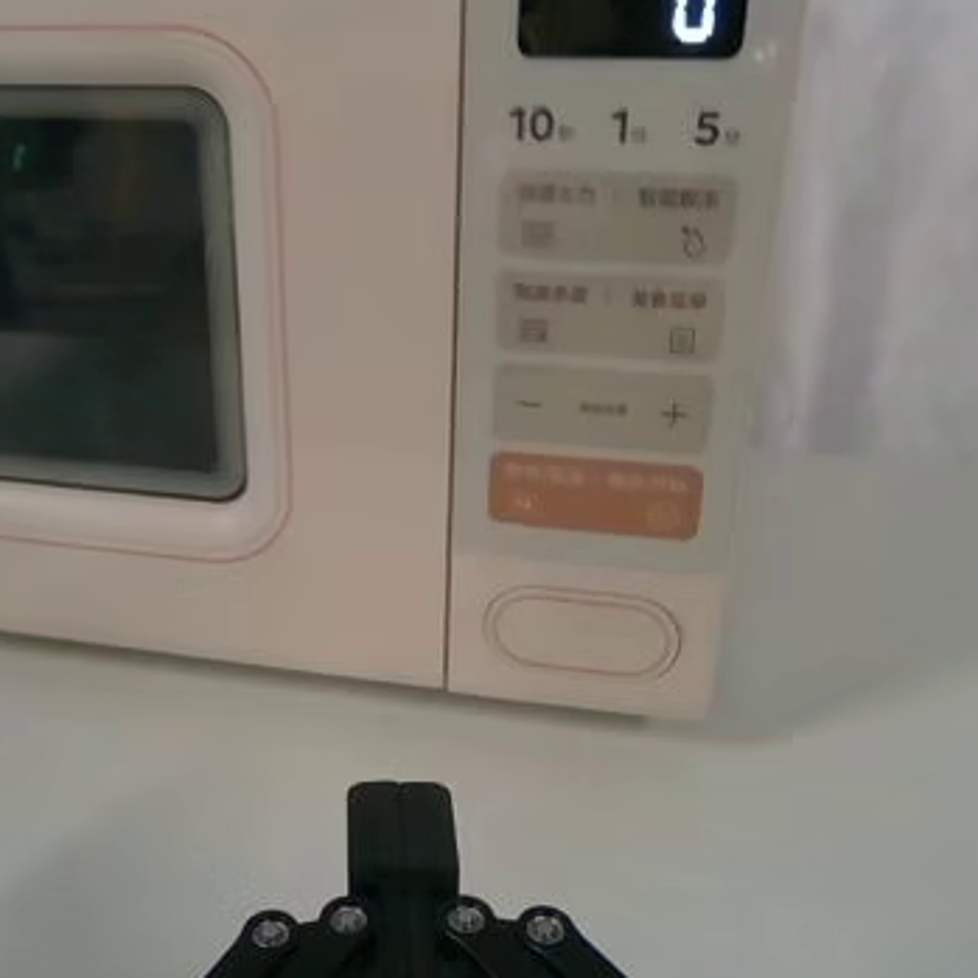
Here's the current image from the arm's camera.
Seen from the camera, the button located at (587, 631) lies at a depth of 32.8 cm.
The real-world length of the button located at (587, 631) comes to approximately 5.7 cm.
